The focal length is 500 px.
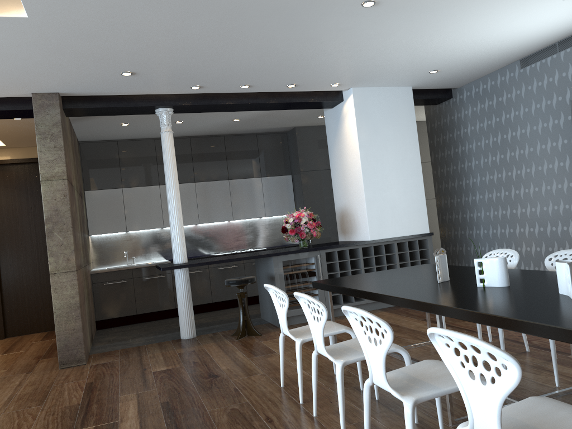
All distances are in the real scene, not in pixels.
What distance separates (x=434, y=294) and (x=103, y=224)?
6365mm

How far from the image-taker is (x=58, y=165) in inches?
213

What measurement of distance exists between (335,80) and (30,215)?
537 centimetres

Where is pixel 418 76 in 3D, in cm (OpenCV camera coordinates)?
(172, -180, 644)

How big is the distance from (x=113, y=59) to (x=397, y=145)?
3.85 m

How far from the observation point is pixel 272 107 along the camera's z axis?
6.81 m

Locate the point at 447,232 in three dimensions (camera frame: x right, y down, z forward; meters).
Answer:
(2.58, 0.29, 7.93)

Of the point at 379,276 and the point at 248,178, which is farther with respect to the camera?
the point at 248,178

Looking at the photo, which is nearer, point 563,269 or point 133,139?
point 563,269

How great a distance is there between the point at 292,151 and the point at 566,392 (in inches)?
257

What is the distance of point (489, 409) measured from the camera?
1.62 metres

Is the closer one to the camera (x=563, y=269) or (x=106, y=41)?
(x=563, y=269)

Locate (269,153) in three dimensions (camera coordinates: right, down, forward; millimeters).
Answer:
(-300, -1114, 9021)

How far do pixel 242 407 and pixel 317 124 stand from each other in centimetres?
613

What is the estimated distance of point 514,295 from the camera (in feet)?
8.72

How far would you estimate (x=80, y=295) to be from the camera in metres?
5.56

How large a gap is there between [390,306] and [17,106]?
205 inches

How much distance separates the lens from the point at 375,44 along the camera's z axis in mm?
5080

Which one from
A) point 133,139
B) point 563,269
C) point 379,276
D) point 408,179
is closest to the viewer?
point 563,269

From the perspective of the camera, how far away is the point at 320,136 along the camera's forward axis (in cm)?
891

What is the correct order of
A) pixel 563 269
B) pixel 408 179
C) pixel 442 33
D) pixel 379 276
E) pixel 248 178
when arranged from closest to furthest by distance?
pixel 563 269 → pixel 379 276 → pixel 442 33 → pixel 408 179 → pixel 248 178

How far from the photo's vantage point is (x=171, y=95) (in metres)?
6.14

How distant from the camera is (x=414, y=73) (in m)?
6.30
